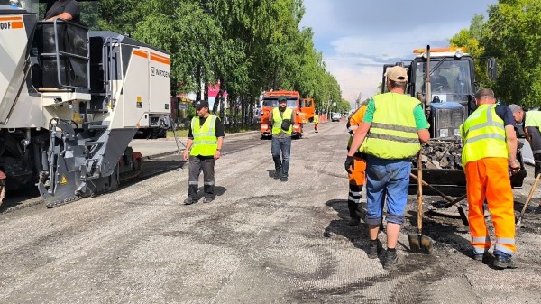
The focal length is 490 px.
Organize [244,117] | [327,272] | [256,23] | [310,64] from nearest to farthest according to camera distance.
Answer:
[327,272] < [256,23] < [244,117] < [310,64]

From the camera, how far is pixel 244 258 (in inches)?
197

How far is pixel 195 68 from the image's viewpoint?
90.9 feet

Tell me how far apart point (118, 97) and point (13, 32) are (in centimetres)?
232

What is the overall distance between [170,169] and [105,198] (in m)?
4.21

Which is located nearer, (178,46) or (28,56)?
(28,56)

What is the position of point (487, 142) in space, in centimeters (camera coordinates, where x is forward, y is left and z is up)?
(468, -212, 9)

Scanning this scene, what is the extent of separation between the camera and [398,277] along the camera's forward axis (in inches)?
172

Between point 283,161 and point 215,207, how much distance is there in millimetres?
3226

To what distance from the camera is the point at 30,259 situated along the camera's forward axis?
5.08m

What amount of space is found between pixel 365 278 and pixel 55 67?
212 inches

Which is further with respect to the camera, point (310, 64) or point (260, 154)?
point (310, 64)

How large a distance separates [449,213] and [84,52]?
604 cm

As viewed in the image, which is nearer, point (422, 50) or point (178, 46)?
point (422, 50)

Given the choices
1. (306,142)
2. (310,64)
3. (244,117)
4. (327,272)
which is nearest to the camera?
(327,272)

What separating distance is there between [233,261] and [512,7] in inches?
1762

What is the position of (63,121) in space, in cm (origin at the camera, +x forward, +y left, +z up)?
(771, 314, 47)

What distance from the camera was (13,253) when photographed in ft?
17.4

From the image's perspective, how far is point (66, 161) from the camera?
7.68 meters

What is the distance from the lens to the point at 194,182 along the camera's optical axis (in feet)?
26.0

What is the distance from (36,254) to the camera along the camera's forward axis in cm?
523

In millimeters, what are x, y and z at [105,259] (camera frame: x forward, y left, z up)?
(5043, 1633, -1061)

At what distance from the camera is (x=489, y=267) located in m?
4.64
